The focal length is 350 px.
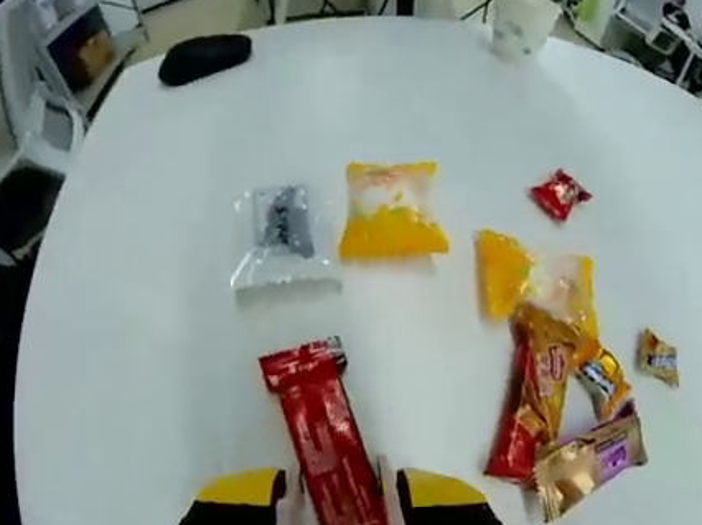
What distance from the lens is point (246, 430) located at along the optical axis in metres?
0.139

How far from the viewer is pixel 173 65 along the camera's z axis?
10.89 inches

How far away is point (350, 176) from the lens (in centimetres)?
20.8

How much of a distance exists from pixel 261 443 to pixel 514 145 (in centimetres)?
25.4

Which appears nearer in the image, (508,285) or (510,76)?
(508,285)

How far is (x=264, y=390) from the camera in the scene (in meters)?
0.149

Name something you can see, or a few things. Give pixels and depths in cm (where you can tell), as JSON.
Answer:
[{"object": "black mouse", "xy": [205, 58], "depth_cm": 28.1}, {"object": "paper cup", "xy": [521, 17]}, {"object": "chair", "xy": [53, 157]}, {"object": "long red snack packet", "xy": [323, 445], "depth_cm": 12.6}, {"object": "clear packet", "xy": [279, 234]}, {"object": "white table", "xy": [155, 379], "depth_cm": 15.0}]

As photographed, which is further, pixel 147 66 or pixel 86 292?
pixel 147 66

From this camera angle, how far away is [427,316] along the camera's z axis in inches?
6.54

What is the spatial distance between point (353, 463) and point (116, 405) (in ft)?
0.418

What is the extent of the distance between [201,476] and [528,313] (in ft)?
0.576

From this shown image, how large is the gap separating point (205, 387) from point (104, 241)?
5.21 inches

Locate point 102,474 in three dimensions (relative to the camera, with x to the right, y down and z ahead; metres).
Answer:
(-0.131, 0.106, 0.122)

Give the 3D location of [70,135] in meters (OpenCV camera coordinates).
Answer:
(-0.733, -0.372, 0.662)

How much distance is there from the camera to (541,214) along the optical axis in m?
0.200

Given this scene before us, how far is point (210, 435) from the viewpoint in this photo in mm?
137

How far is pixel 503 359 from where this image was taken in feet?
0.507

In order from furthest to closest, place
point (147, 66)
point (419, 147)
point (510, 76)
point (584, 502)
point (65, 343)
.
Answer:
point (147, 66)
point (510, 76)
point (419, 147)
point (65, 343)
point (584, 502)
